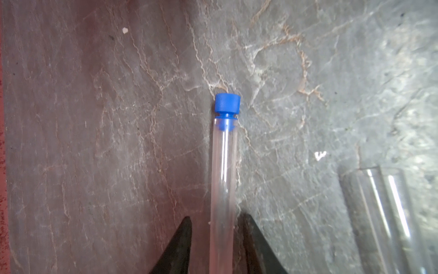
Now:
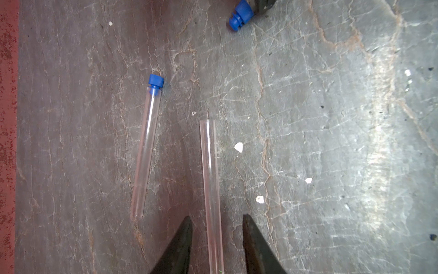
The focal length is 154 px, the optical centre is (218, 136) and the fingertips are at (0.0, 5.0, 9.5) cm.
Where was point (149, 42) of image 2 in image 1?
[198, 42]
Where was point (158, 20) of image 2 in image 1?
[209, 3]
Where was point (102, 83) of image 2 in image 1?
[122, 121]
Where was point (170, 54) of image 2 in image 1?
[244, 54]
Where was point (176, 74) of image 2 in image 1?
[263, 86]
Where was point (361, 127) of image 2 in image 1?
out of view
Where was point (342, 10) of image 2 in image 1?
out of view
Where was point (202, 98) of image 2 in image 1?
[335, 123]
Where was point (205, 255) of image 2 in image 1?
out of view
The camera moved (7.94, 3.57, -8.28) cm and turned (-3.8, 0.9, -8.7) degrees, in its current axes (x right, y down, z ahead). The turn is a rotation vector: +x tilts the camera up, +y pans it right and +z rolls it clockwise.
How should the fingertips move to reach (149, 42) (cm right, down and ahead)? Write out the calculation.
Same point in image 1: (198, 42)
Lens distortion: small
Corrected for the turn = (198, 42) rotated by (3.8, -0.9, 8.7) degrees = (211, 25)
Disparity in x = 211 - 149 = 62 px
Pixels from centre = 211 - 218 = -7 px
Depth = (focal length × move right - pixels from centre × move ahead) / disparity = (154 × 7.94 - (-7) × (-8.28)) / 62 = (1222.76 - 57.96) / 62 = 1164.8 / 62 = 18.8 cm
Right of the camera ≈ -8.3 cm
Down from the camera ≈ -10.8 cm
From the fingertips = (right, down, depth) - fingertips = (-8.3, -10.8, 18.8) - (0.0, 5.0, 9.5) = (-8.3, -15.8, 9.3) cm
Would the fingertips close on that exact spot? no
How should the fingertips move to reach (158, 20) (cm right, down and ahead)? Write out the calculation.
Same point in image 1: (209, 3)
Lens distortion: small
Corrected for the turn = (209, 3) rotated by (3.8, -0.9, 8.7) degrees = (228, -16)
Disparity in x = 228 - 158 = 70 px
Pixels from centre = 228 - 218 = 10 px
Depth = (focal length × move right - pixels from centre × move ahead) / disparity = (154 × 7.94 - 10 × (-8.28)) / 70 = (1222.76 - (-82.8)) / 70 = 1305.56 / 70 = 18.7 cm
Right of the camera ≈ -7.2 cm
Down from the camera ≈ -13.2 cm
From the fingertips = (right, down, depth) - fingertips = (-7.2, -13.2, 18.7) - (0.0, 5.0, 9.5) = (-7.2, -18.2, 9.2) cm
Would the fingertips close on that exact spot? no
